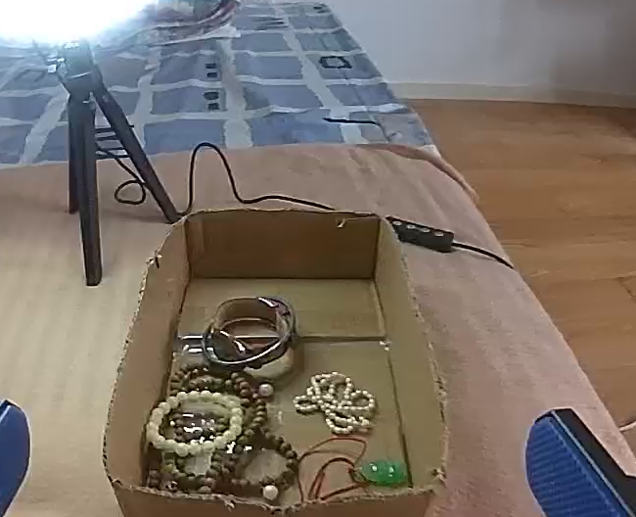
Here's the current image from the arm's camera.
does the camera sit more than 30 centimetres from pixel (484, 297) Yes.
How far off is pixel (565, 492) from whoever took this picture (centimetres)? Around 9.2 centimetres.
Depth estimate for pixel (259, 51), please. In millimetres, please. Around 1149 millimetres.
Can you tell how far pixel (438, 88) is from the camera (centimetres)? Around 185.9 centimetres.
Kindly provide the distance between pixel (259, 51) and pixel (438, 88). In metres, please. Around 0.882 metres.
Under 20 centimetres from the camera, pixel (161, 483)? No.
